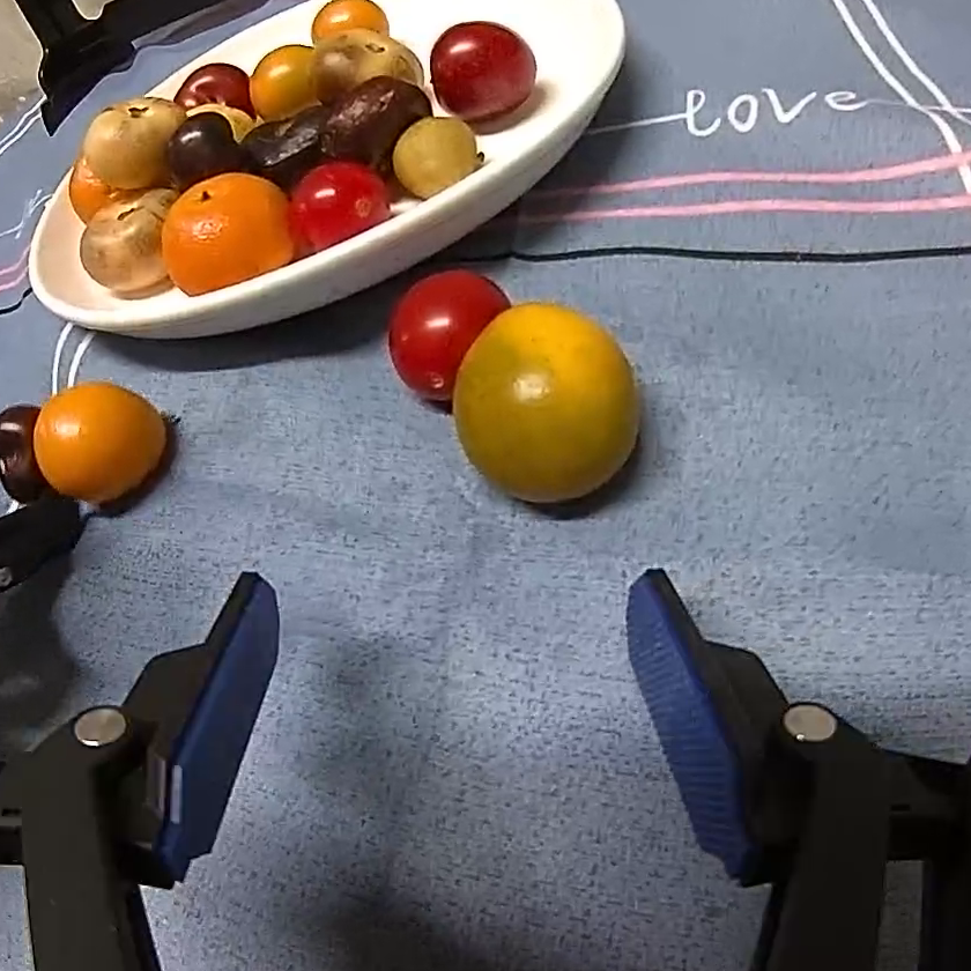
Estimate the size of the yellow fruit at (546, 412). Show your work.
True size ~ 4.0 cm
Edge pixels: (546, 304), (546, 503)
Apparent size = 503 - 304 = 199 px
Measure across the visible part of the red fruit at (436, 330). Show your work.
True size ~ 3.0 cm
Edge pixels: (404, 381), (473, 273)
Apparent size = sqrt((473 - 404)**2 + (381 - 273)**2) = 128 px
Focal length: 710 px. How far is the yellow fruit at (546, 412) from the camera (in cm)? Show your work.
Distance = focal length * true size / apparent size = 710 * 4.0 / 199 = 14.3 cm
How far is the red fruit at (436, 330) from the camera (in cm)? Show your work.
Distance = focal length * true size / apparent size = 710 * 3.0 / 128 = 16.6 cm
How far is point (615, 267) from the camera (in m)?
0.188
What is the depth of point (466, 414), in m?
0.140
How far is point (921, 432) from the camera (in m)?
0.131
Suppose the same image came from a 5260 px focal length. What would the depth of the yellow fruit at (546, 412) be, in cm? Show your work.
Distance = focal length * true size / apparent size = 5260 * 4.0 / 199 = 105.7 cm
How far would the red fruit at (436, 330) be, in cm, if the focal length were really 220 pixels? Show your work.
Distance = focal length * true size / apparent size = 220 * 3.0 / 128 = 5.2 cm
